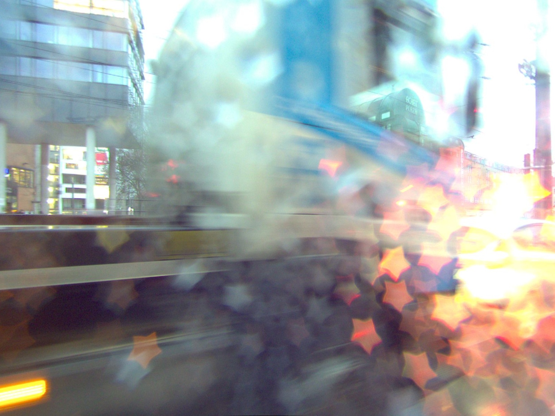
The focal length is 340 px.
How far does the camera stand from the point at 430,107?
91.3 inches

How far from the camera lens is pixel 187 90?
5.92ft

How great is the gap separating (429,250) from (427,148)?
0.60 m

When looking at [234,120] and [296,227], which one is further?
[296,227]

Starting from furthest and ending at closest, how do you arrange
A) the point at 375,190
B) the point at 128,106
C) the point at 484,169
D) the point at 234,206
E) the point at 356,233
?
the point at 128,106, the point at 484,169, the point at 375,190, the point at 356,233, the point at 234,206

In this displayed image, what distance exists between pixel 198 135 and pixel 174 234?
61cm

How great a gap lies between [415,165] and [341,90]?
0.69 metres

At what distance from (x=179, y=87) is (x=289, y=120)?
0.80 m

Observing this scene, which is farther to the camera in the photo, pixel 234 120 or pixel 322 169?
pixel 322 169

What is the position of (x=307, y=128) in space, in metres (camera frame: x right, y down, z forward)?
(0.14, -0.36, 1.61)

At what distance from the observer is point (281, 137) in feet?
4.40

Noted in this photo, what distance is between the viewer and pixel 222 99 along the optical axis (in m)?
1.41

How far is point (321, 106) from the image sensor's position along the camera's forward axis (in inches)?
63.1

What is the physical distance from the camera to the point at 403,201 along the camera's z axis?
6.64 feet

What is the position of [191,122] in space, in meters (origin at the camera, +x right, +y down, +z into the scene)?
(-0.44, -0.42, 1.73)

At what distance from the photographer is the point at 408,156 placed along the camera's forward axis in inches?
80.7

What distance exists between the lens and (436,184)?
2164mm

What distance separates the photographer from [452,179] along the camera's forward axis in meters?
2.30

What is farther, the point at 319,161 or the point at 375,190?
the point at 375,190

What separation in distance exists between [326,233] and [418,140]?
878 mm

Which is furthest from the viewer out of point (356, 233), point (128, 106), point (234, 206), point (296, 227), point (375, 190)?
point (128, 106)

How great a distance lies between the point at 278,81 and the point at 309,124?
0.22 meters

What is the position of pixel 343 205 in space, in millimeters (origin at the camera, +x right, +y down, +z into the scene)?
(325, -10, 1705)
